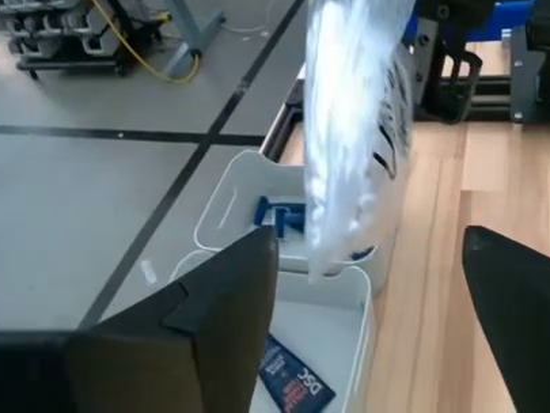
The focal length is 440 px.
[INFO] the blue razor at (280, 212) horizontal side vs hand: left
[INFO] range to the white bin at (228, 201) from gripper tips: 41.4 cm
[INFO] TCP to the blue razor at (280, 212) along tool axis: 37.9 cm
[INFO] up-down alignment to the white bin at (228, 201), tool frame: down by 14.7 cm
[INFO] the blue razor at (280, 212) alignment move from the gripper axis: left by 7.5 cm, then down by 16.8 cm
